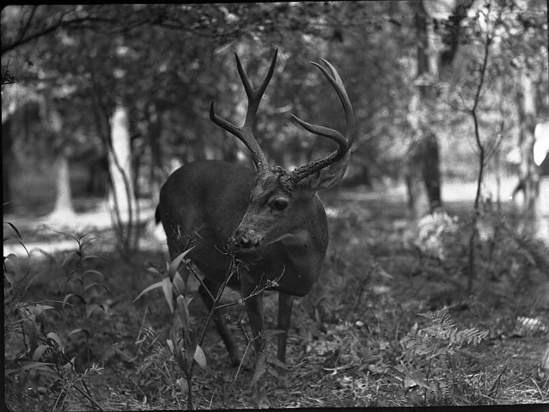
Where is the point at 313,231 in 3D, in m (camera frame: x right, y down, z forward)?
(0.28, 0.18, 4.37)

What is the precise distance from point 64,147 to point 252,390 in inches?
628

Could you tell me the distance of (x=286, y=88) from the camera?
33.3 ft

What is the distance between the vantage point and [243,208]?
4.66 m

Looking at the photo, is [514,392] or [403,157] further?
[403,157]

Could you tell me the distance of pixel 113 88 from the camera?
944 centimetres

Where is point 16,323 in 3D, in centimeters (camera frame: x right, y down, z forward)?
(-169, 77, 400)

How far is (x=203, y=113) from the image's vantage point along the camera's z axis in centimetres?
1034

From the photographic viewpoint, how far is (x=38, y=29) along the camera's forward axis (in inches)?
319

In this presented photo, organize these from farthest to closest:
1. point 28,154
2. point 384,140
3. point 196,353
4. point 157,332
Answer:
point 28,154
point 384,140
point 157,332
point 196,353

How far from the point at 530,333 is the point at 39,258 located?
8.49 metres

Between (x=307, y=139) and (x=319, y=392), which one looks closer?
(x=319, y=392)

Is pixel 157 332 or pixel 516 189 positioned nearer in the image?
pixel 157 332

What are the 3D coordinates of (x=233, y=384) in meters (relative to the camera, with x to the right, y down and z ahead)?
(-0.30, 1.27, 4.36)

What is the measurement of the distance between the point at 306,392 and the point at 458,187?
38.5 feet

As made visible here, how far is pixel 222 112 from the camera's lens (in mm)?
10501

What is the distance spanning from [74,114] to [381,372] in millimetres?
13164

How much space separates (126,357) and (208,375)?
0.68 m

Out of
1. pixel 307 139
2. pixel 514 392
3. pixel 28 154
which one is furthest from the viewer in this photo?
pixel 28 154

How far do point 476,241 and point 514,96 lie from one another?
8.71ft

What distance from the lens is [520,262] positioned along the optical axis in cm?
719

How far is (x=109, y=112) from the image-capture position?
931 cm

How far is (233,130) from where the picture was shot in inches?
168
